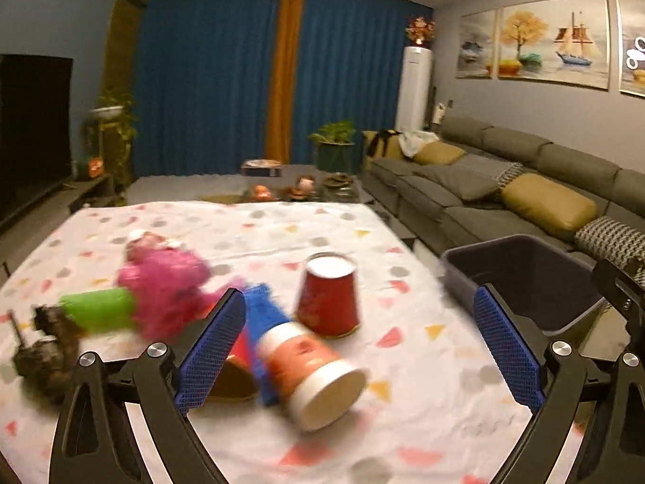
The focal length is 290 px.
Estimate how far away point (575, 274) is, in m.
0.38
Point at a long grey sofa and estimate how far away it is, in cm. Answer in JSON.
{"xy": [489, 225], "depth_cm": 142.0}
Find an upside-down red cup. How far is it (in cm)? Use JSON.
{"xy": [329, 296], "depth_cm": 28.3}
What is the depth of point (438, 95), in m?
3.27
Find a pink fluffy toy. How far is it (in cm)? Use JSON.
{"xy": [168, 284], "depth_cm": 19.8}
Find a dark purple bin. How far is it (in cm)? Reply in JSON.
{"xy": [524, 277], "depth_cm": 48.5}
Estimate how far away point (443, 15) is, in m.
2.97
